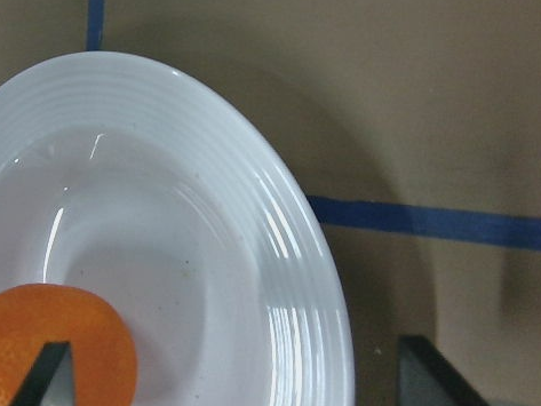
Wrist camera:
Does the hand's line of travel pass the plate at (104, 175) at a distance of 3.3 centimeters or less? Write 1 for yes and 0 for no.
0

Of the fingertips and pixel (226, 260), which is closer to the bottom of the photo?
the fingertips

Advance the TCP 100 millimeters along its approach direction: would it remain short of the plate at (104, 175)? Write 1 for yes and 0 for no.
0

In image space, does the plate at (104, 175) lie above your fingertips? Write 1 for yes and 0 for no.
1

